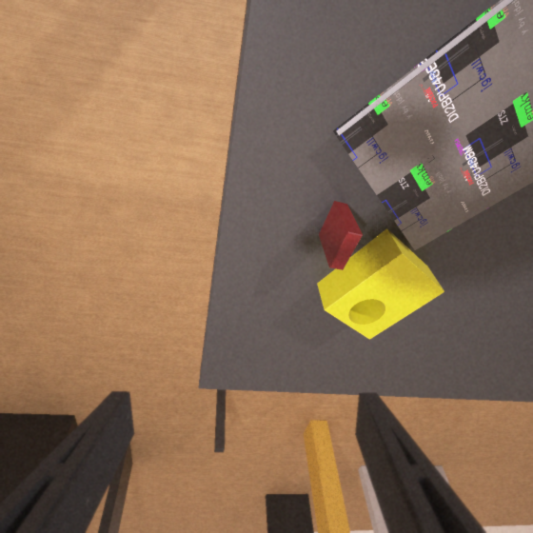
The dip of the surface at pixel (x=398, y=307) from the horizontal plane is 0 deg.
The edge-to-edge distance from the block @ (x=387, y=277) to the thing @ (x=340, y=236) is 0.036m.
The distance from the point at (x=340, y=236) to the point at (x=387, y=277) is 0.073m.
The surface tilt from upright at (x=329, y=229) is 0 deg.
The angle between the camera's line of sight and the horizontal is 50 deg.
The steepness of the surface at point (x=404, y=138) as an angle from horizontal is 0 deg.
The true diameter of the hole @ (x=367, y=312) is 0.038m.
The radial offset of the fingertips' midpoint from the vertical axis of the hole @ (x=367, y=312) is 0.209m.
